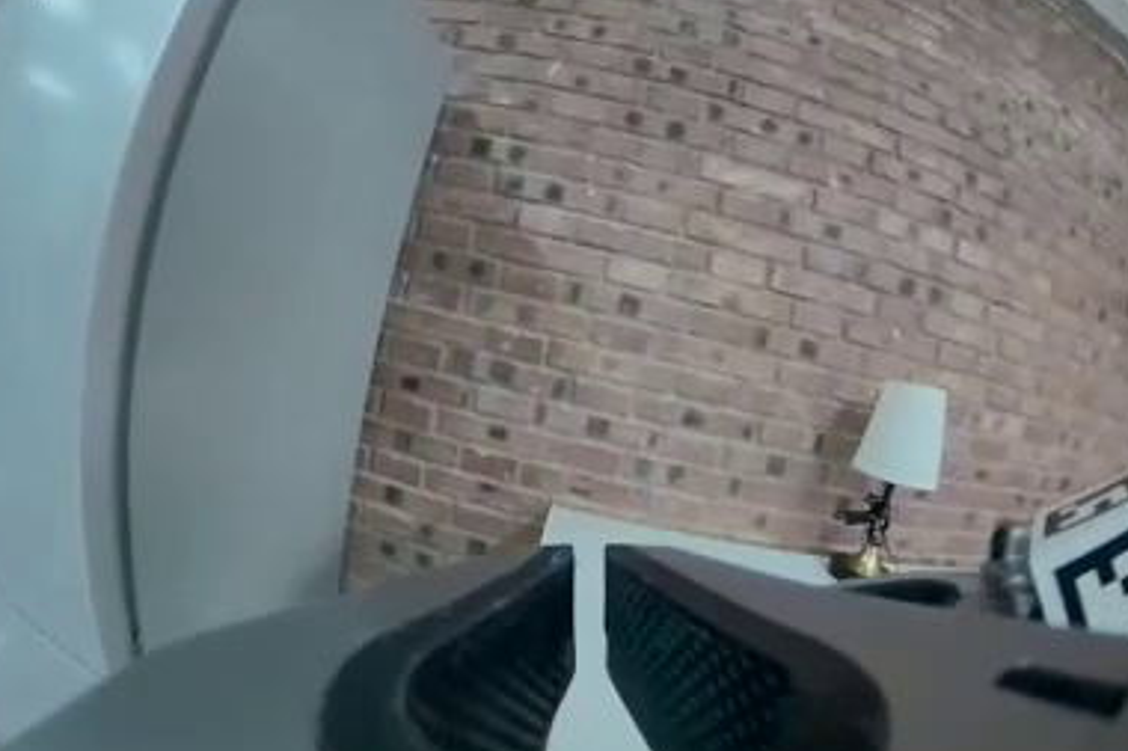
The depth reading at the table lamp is 65.5 centimetres.
